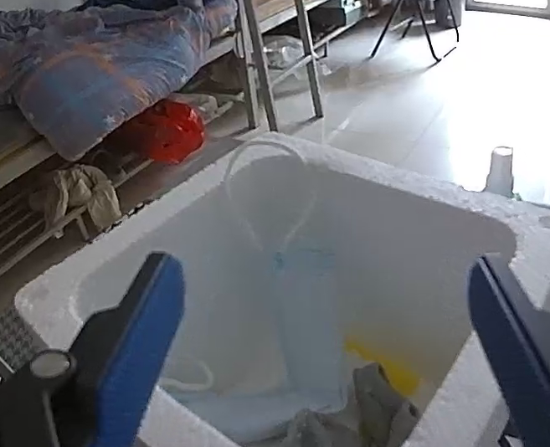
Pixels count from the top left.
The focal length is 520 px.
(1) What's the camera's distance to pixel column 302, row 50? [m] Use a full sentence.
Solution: Pixel column 302, row 50 is at a depth of 2.343 m.
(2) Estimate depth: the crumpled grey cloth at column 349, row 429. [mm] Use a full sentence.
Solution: The crumpled grey cloth at column 349, row 429 has a depth from the camera of 253 mm.
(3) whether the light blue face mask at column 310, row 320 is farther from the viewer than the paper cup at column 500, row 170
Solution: no
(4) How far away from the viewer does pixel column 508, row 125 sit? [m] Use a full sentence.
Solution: From where the picture was taken, pixel column 508, row 125 is about 2.051 m away.
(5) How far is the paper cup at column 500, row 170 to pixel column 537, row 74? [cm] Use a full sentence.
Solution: In the real scene, the paper cup at column 500, row 170 and pixel column 537, row 74 are separated by 258.2 cm, point to point.
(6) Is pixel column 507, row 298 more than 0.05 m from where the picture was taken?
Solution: yes
